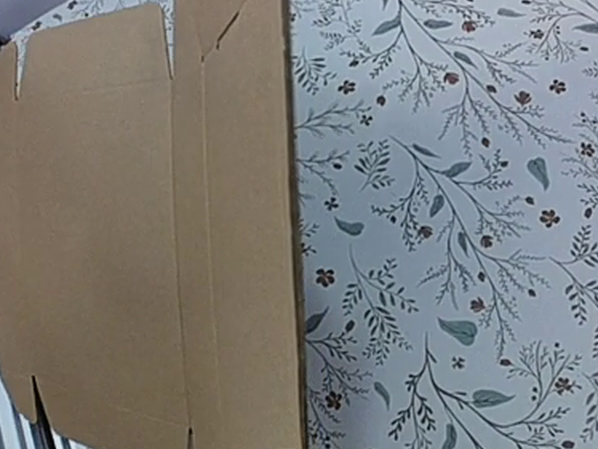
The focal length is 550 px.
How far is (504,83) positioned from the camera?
1.630ft

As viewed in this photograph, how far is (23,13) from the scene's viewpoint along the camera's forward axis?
0.755m

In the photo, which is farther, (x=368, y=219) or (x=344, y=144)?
(x=344, y=144)

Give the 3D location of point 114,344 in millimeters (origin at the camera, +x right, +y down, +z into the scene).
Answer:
(-147, 97, 413)

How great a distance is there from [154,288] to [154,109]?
0.131 m

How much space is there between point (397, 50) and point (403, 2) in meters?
0.072

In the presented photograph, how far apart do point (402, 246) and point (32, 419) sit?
384mm

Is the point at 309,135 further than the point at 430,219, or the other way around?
the point at 309,135

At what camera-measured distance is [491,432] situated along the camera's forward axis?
0.382 meters

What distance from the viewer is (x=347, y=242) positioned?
1.545 ft

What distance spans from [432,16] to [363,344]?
0.353 metres

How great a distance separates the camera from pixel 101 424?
43.1 cm

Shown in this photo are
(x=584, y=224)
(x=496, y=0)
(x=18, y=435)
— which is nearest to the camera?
(x=584, y=224)

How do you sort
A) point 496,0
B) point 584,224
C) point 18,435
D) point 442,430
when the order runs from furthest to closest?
point 496,0, point 18,435, point 584,224, point 442,430

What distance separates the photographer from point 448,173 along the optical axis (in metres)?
0.474

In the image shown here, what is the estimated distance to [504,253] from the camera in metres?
0.434

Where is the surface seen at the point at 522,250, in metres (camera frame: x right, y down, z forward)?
(0.186, 0.023, 0.432)

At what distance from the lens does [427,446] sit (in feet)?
1.276

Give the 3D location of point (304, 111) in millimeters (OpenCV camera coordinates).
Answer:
(6, -113, 535)

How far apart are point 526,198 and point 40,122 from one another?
42.2cm

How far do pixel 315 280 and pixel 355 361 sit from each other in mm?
79

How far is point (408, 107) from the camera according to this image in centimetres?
51.0
